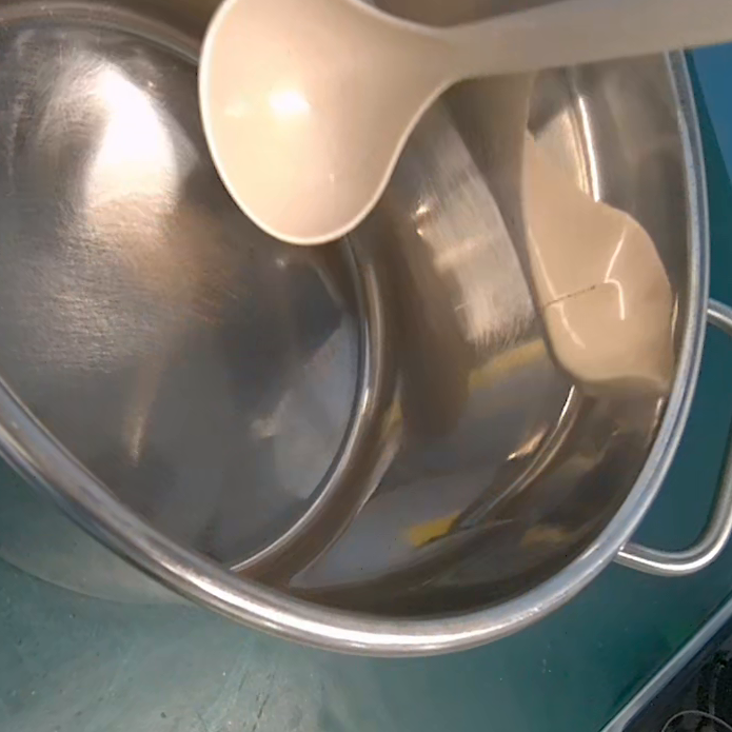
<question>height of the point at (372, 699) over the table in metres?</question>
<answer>Approx. 0.000 m.</answer>
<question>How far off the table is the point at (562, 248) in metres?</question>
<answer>Approx. 0.109 m.</answer>
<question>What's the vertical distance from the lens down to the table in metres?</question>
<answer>Approx. 0.284 m.</answer>
